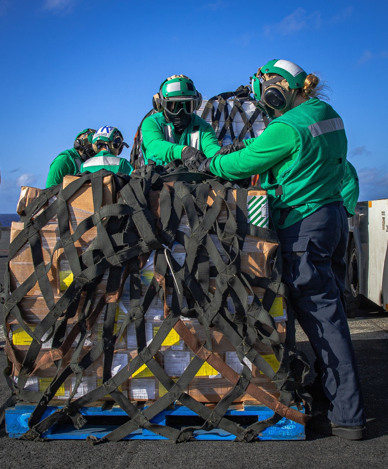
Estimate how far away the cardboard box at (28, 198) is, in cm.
294.9
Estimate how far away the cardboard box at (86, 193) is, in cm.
281.6
